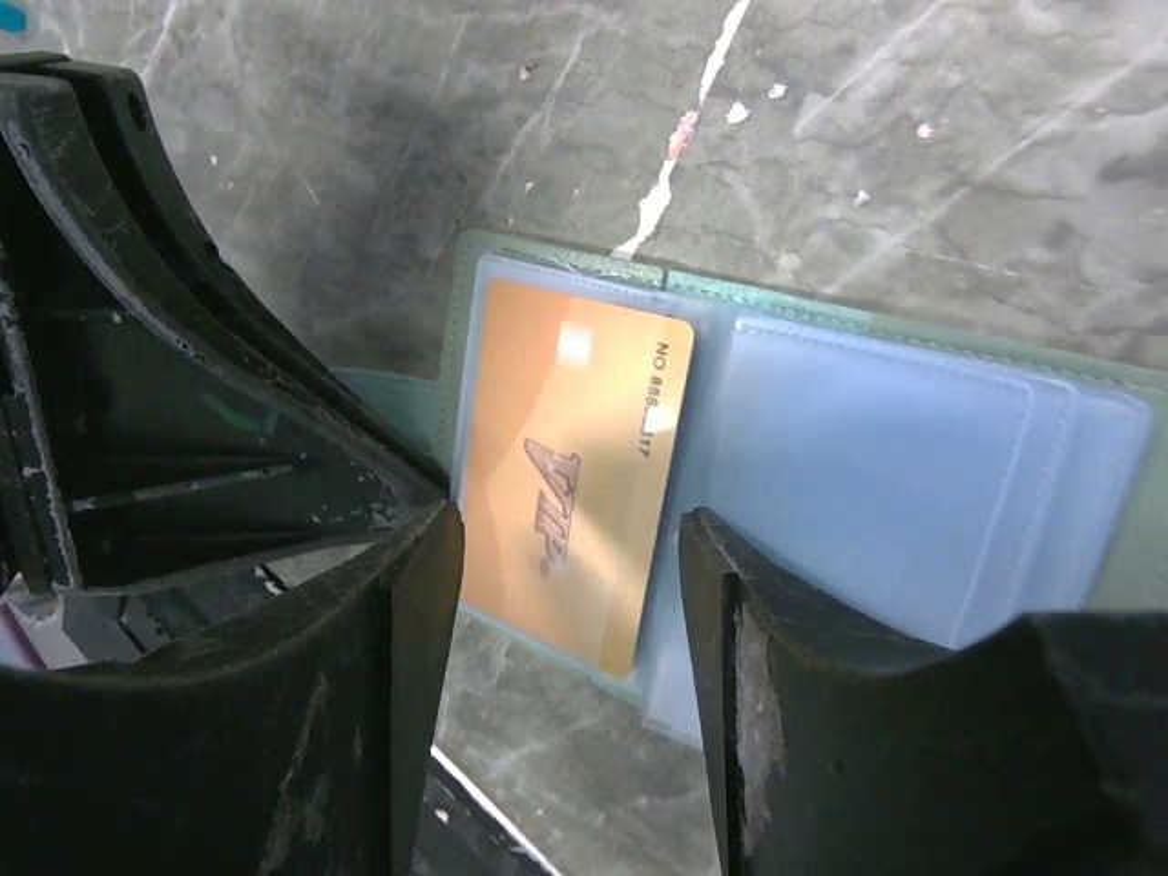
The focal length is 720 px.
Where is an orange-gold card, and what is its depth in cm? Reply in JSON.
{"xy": [581, 378], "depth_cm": 16.2}
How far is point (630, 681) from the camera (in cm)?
17.3
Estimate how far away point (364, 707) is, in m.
0.092
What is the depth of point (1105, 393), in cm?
12.0
